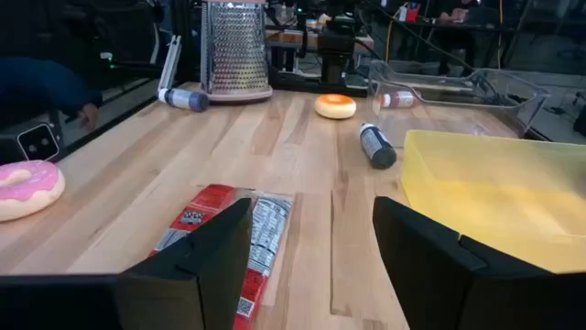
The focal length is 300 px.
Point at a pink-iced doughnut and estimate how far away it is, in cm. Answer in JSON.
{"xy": [31, 179], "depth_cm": 30.6}
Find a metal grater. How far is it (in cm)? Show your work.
Position in the image: (234, 71)
Endpoints: (201, 52), (264, 47)
Apparent size = √((264 - 201)² + (52 - 47)²) = 63 px
Actual size ≈ 12.4 cm
Depth = focal length · actual size / apparent size = 300 · 12.4 / 63 = 59.0 cm
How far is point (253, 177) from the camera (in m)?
0.39
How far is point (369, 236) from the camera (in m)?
0.31
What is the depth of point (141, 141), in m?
0.46
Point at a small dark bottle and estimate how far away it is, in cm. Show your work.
Position in the image: (379, 150)
Endpoints: (364, 151), (387, 139)
Apparent size = √((387 - 364)² + (151 - 139)²) = 26 px
Actual size ≈ 3.6 cm
Depth = focal length · actual size / apparent size = 300 · 3.6 / 26 = 41.5 cm
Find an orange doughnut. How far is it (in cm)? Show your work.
Position in the image: (334, 104)
Endpoints: (315, 106), (355, 106)
Apparent size = 355 - 315 = 40 px
Actual size ≈ 7.8 cm
Depth = focal length · actual size / apparent size = 300 · 7.8 / 40 = 58.5 cm
